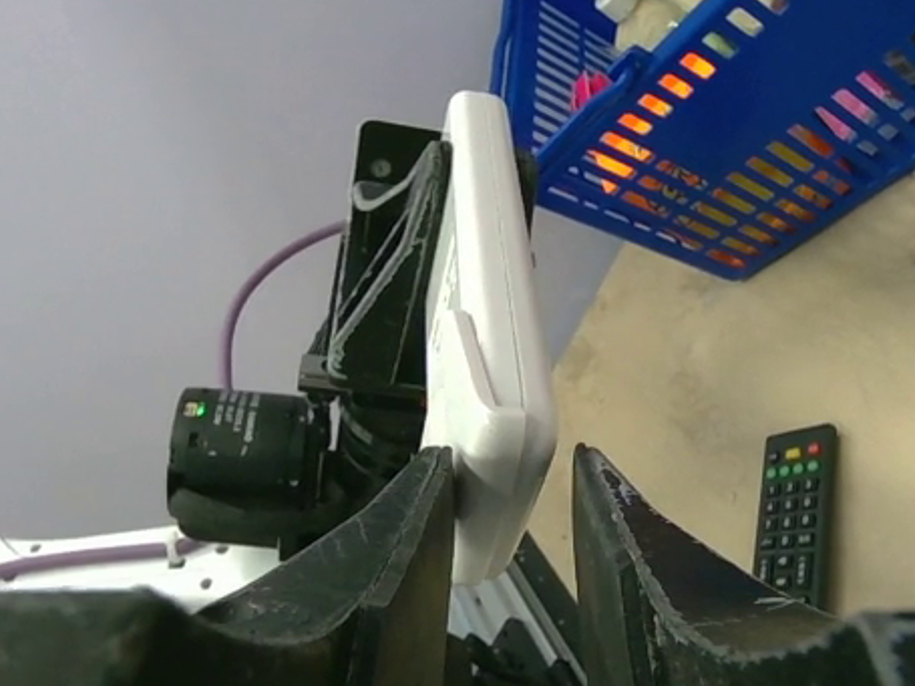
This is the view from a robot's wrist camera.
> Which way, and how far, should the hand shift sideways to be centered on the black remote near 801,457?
It's 16.6 cm to the right.
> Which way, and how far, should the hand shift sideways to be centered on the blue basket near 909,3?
It's 19.3 cm to the right.
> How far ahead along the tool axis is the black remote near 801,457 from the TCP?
17.5 cm along the approach axis.
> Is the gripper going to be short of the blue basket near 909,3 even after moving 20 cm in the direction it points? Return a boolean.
true
